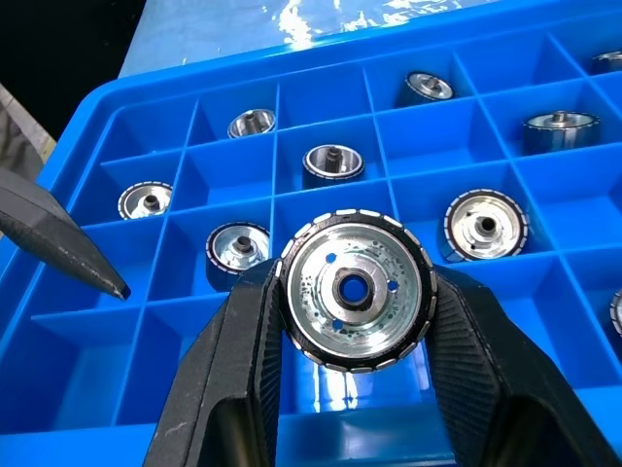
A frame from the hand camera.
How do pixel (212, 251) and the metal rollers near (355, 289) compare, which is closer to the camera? the metal rollers near (355, 289)
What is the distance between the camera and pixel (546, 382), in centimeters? ~6.1 cm
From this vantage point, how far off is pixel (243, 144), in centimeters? ~20.9 cm
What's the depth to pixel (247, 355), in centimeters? ~6.6 cm
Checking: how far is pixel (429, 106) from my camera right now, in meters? ~0.194 m
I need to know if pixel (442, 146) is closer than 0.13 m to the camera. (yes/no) no
